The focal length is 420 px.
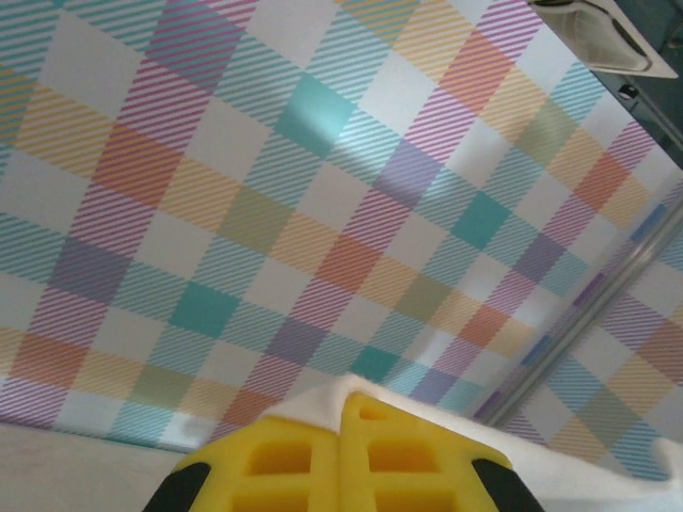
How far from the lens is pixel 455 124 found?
63.5 centimetres

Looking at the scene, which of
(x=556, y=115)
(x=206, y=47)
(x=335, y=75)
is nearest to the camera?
(x=206, y=47)

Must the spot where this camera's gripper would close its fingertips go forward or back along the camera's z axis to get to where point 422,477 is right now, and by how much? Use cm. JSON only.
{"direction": "back", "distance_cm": 3.3}

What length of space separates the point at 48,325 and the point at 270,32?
52.5 centimetres

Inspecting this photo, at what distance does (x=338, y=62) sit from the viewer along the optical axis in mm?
553

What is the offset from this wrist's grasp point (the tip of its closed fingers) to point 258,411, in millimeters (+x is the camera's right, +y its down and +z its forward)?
(-149, 262, 713)

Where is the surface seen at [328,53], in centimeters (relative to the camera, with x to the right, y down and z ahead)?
(-0.9, -26.6, 54.5)

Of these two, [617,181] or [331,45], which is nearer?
[331,45]

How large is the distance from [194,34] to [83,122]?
0.17 m

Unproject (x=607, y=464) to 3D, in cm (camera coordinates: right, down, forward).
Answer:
(51.4, 39.1, 78.2)

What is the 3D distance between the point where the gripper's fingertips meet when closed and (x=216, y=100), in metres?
0.53

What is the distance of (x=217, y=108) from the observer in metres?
0.54

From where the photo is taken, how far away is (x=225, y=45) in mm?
511

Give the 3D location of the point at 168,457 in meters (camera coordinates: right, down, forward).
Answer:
(-0.306, 0.366, 0.761)

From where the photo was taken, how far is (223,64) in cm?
52.0

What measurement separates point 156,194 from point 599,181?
2.475 ft

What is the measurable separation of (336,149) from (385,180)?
0.09 m

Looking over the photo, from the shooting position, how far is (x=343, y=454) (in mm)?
65

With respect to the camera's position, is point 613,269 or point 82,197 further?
point 613,269

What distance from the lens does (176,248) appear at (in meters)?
0.61

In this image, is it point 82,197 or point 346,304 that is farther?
point 346,304

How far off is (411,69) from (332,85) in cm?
11.5

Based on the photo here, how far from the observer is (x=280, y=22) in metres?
0.51

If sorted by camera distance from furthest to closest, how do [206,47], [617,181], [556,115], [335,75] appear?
[617,181] > [556,115] > [335,75] > [206,47]

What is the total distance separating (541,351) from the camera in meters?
0.94

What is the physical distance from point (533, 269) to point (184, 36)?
715mm

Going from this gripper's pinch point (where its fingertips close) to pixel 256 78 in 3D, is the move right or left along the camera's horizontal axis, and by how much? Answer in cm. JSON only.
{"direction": "left", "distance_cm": 10.2}
